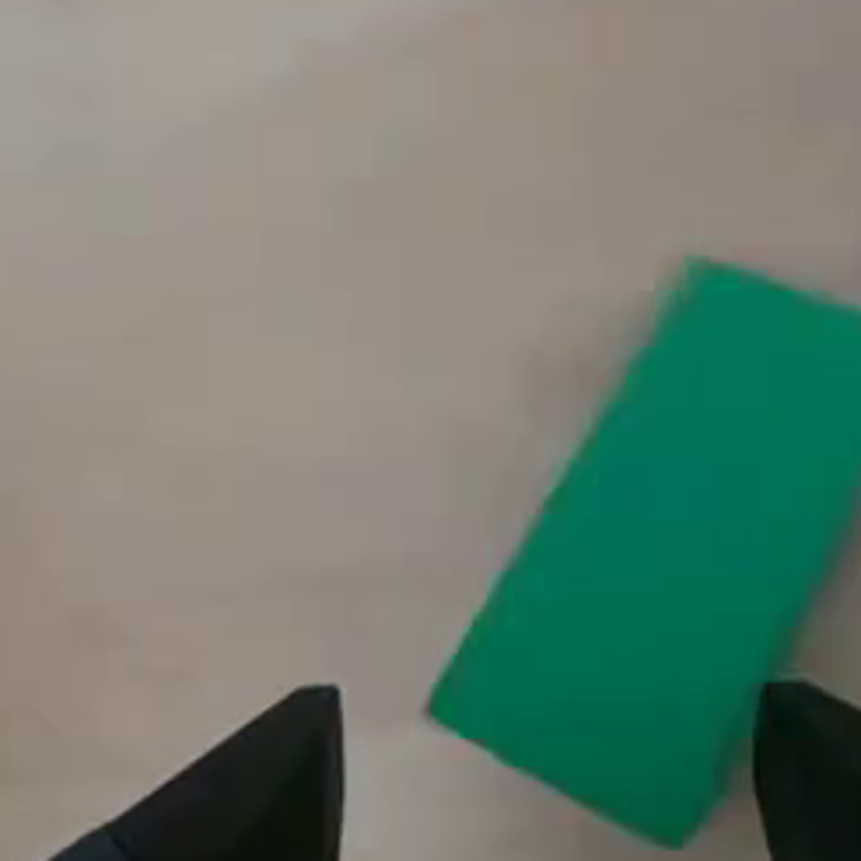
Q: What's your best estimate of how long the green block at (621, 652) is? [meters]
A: 0.059 meters.
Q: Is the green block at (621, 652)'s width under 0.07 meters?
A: Yes.
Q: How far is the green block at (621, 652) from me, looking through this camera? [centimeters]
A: 12.0 centimeters.
